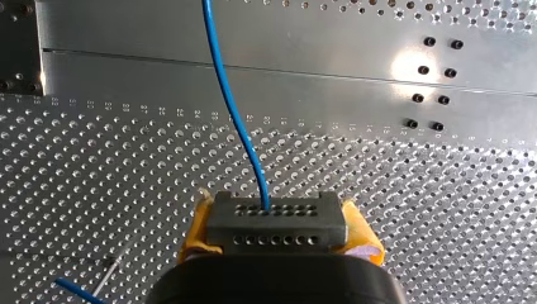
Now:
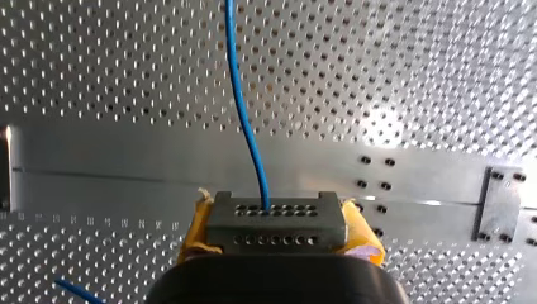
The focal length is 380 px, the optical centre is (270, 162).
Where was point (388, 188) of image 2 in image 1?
[453, 74]
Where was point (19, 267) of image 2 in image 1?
[56, 156]
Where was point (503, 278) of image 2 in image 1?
out of view
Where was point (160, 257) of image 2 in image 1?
[199, 149]
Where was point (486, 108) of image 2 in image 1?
out of view
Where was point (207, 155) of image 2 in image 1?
[249, 34]
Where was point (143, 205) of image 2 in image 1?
[181, 92]
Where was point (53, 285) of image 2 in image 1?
[92, 176]
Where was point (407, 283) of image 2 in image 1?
[464, 183]
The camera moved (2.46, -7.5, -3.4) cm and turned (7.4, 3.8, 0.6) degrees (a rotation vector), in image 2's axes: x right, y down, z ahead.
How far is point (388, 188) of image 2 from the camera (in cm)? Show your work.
In image 1: (453, 74)
Lens distortion: small
Corrected for the turn = (453, 74) rotated by (-7.4, -3.8, -0.6) degrees = (419, 125)
Disparity in y = 125 - 188 = -63 px
Pixels from centre = 125 - 162 = -37 px
Depth = (focal length * move down - pixels from centre * move ahead) / disparity = (380 * (-7.5) - (-37) * (-3.4)) / (-63) = (-2850 - 125.8) / (-63) = -2975.8 / (-63) = 47.2 cm
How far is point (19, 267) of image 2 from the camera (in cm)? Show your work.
In image 1: (56, 156)
Lens distortion: small
Corrected for the turn = (56, 156) rotated by (-7.4, -3.8, -0.6) degrees = (20, 209)
Disparity in y = 209 - 267 = -58 px
Pixels from centre = 209 - 162 = 47 px
Depth = (focal length * move down - pixels from centre * move ahead) / disparity = (380 * (-7.5) - 47 * (-3.4)) / (-58) = (-2850 - (-159.8)) / (-58) = -2690.2 / (-58) = 46.4 cm
